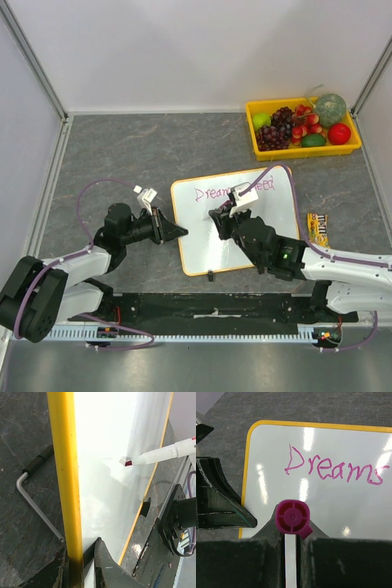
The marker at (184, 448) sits 9.1 cm from the gripper's fingertips.
